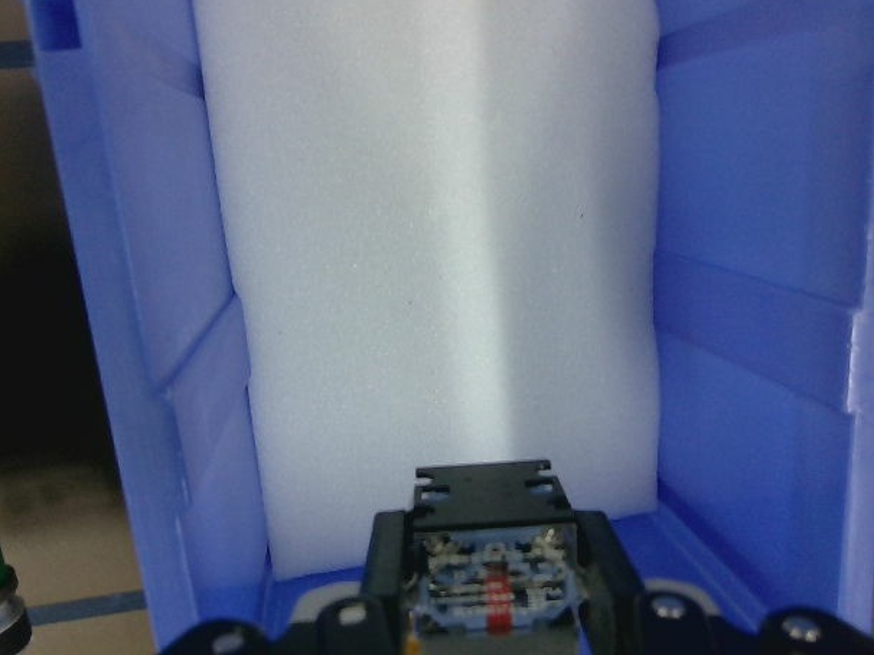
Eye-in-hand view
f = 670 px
What's the approach-axis offset to the blue bin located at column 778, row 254 from the fingertips? No need to be exact. Reply in plain English.
Only counting the approach direction, the blue bin is forward of the fingertip plane by 0.06 meters.

Estimate how far the blue bin sits to the left or right of the gripper tips. No need to be exact. Reply in plain English.
Lining my fingers up with the blue bin takes a sideways move of 0.09 meters right.

